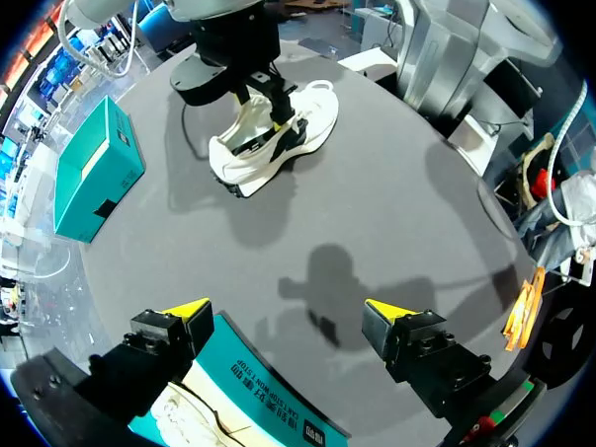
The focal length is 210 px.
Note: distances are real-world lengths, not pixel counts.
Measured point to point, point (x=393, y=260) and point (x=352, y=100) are 37 centimetres apart.
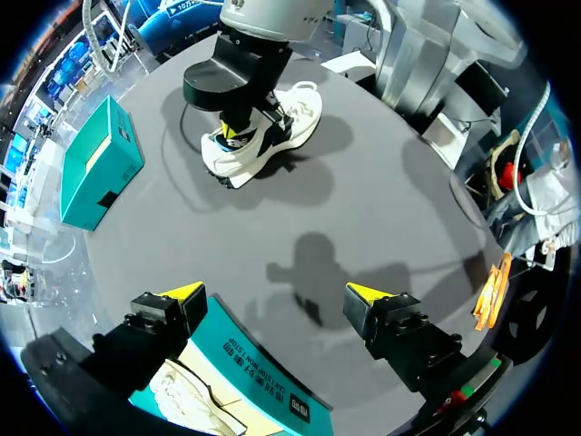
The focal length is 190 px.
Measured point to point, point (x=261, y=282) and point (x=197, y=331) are 15 centimetres apart.
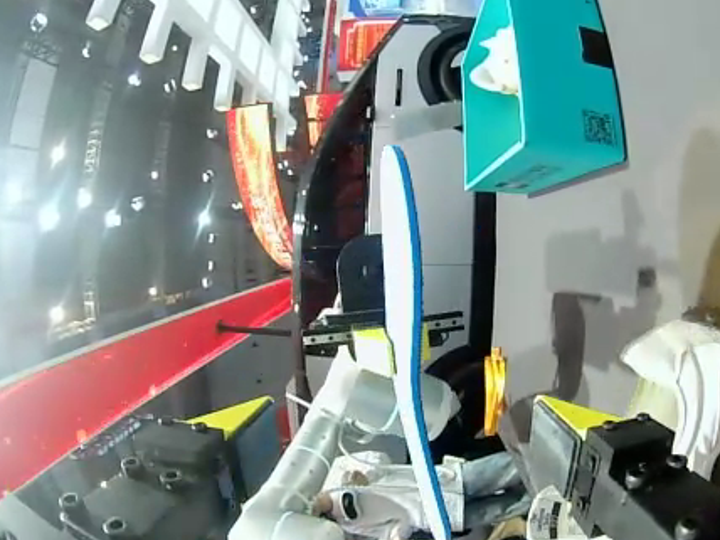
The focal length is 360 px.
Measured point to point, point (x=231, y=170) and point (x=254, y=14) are 363 centimetres apart.
